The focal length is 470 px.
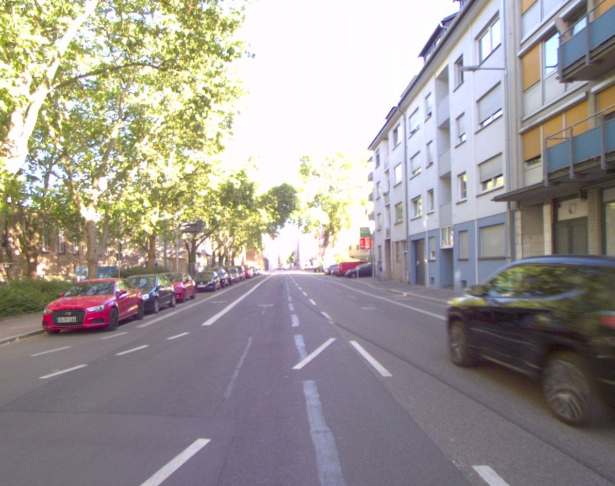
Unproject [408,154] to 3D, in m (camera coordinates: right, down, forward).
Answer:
(6.78, -5.97, 33.19)

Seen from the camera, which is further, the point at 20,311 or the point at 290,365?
the point at 20,311

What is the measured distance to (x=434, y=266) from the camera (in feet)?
90.5

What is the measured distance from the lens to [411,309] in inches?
687

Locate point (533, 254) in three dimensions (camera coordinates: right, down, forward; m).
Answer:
(8.07, 0.49, 17.49)

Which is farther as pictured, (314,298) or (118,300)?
(314,298)

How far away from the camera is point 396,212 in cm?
3700

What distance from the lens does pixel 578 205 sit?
14.6 meters

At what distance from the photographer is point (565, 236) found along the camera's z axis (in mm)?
15215

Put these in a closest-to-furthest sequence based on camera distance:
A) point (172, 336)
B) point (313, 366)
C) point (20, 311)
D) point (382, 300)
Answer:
point (313, 366) < point (172, 336) < point (20, 311) < point (382, 300)

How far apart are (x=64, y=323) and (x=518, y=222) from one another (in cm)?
1545

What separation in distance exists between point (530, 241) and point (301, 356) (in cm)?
1219

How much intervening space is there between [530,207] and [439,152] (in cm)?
1012

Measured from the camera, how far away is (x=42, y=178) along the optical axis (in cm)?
3816

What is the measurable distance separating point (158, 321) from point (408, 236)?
71.5ft

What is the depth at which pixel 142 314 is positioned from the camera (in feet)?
48.7

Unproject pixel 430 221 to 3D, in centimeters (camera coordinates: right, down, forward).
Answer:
(712, -120, 2825)

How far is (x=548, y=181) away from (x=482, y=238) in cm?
817

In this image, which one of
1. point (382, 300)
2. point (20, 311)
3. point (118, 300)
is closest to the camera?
point (118, 300)

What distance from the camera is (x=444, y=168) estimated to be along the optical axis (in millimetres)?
26131

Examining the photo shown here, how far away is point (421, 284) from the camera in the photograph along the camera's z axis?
31.5 meters

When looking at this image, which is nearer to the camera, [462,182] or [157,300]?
[157,300]

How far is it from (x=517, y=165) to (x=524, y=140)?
0.86m
